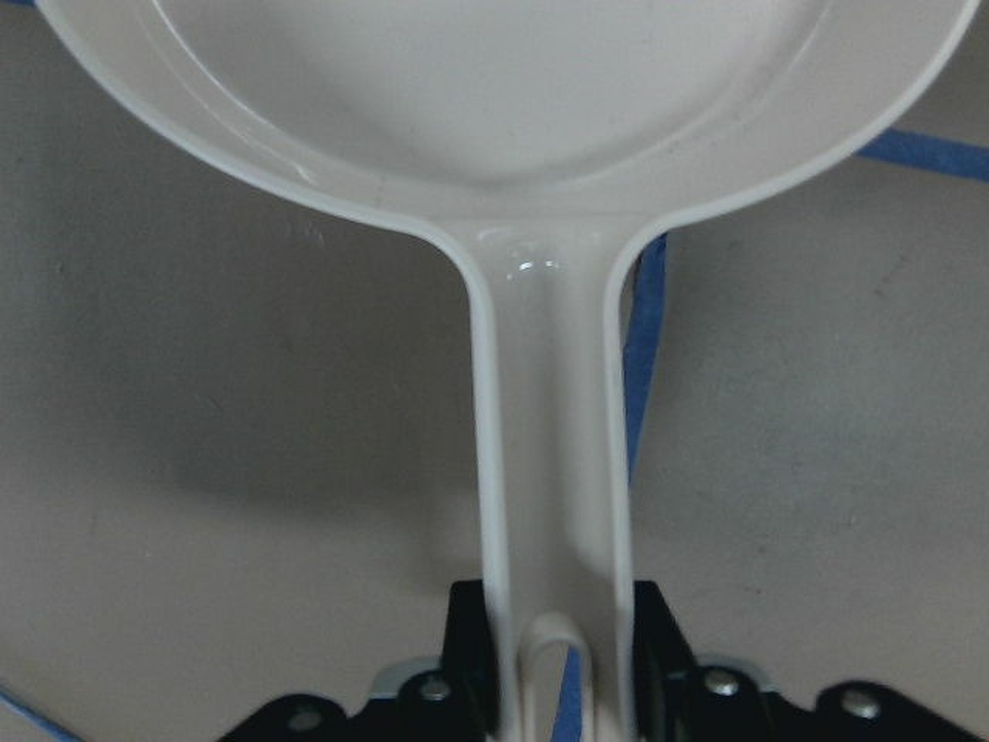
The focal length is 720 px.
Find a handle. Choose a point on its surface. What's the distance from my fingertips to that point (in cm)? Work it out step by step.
Where the fingertips would meet: pixel (554, 630), depth ≈ 16.0 cm
Handle: pixel (544, 285), depth ≈ 15.4 cm
Forward = object depth - fingertip depth = 15.4 - 16.0 = -0.6 cm
Right of the fingertips ≈ -0.3 cm
Down from the fingertips ≈ -7.7 cm
Straight-line distance = √(forward² + right² + down²) = √((-0.6)² + (-0.3)² + (-7.7)²) = 7.7 cm
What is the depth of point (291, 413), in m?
0.21
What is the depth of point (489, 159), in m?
0.20
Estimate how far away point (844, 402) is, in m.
0.23
